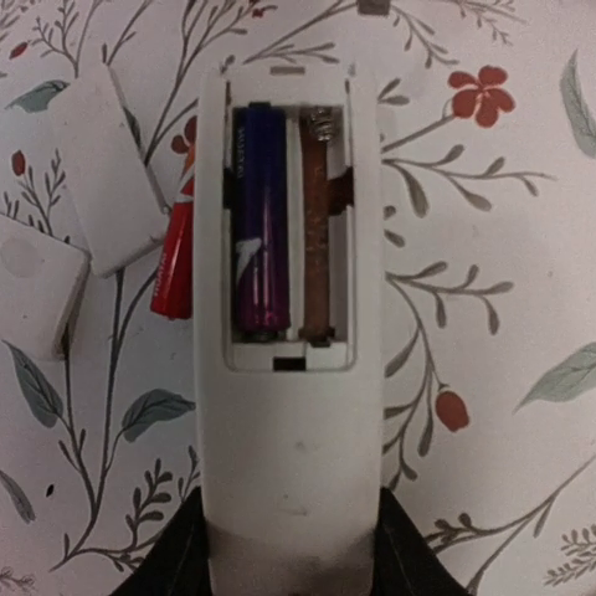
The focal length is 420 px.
Horizontal centring requires the small white rounded square block at (26, 276) to move toward the right.
Horizontal move in the image needed to bring the purple-blue battery at (261, 313) to the small white rounded square block at (26, 276): left.
To reach the red-orange battery at (173, 301), the small white rounded square block at (26, 276) would have to move horizontally in the image, toward the right.
